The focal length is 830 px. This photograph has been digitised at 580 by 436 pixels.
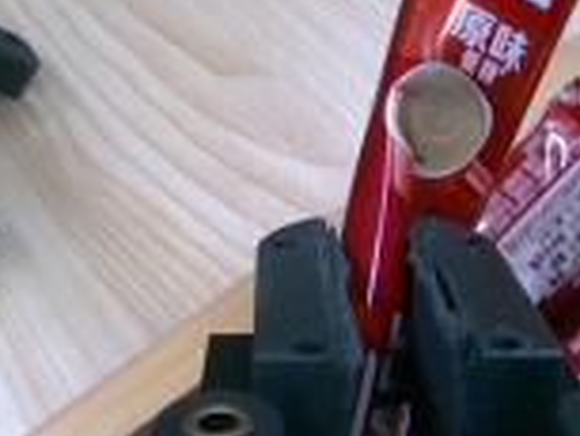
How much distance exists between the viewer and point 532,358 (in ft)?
0.239

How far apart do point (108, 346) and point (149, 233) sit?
3.7cm

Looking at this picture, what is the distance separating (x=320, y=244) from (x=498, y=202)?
69 mm

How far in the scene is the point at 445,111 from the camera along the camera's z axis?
0.096 m

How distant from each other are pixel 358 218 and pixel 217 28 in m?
0.206

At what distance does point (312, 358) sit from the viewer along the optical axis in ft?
0.242

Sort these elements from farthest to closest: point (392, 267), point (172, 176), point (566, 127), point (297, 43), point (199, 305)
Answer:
point (297, 43), point (172, 176), point (199, 305), point (566, 127), point (392, 267)

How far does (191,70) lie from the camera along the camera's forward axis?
283 millimetres

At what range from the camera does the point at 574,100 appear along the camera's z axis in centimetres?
16.0

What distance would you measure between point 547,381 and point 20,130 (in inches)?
9.38

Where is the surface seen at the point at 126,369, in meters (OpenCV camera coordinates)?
(-0.029, 0.027, 0.146)

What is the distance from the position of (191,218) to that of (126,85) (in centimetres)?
6.1

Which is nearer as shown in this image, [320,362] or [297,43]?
[320,362]

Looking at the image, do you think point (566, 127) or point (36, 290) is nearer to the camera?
point (566, 127)

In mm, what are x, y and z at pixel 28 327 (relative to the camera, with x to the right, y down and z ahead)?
(-75, 32, 238)

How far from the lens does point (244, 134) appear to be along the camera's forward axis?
26.6cm

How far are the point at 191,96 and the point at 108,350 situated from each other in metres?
0.092

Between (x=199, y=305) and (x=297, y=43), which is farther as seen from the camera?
(x=297, y=43)

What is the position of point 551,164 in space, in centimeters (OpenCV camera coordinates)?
(4.9, -1.0, 15.4)

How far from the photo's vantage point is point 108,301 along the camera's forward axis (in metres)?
0.239

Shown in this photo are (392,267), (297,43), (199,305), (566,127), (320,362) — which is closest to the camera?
(320,362)

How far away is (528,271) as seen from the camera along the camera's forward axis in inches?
5.96

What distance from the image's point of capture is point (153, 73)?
28.4 cm
